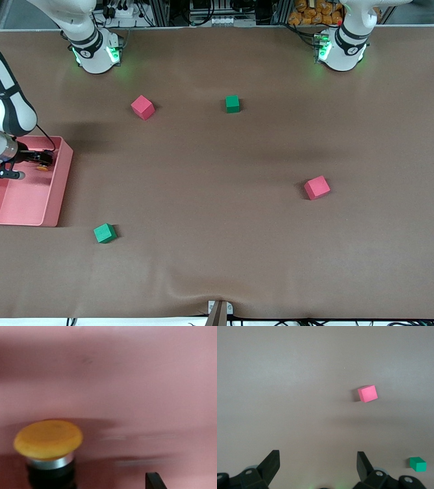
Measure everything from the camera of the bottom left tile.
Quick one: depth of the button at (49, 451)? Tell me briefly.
The distance from the camera to the button at (49, 451) is 5.4 in.
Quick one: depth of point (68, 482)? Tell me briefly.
The distance from the camera to point (68, 482) is 6.0 in.
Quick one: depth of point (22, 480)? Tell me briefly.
The distance from the camera to point (22, 480) is 7.1 in.
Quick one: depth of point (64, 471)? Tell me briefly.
The distance from the camera to point (64, 471) is 5.8 in.
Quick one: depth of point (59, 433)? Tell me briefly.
The distance from the camera to point (59, 433) is 5.9 in.
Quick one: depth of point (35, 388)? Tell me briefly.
The distance from the camera to point (35, 388) is 6.2 in.
